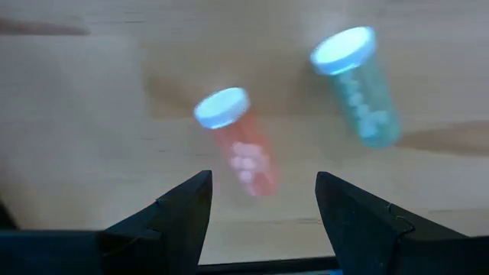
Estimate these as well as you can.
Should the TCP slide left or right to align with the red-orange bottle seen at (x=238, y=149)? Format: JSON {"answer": "left"}
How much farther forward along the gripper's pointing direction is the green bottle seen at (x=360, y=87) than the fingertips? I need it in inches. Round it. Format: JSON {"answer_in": 2}
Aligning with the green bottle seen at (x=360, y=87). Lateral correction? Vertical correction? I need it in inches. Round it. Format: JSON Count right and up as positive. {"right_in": 2, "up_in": 1}
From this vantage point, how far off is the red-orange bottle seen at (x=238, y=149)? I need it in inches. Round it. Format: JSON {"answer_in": 6}
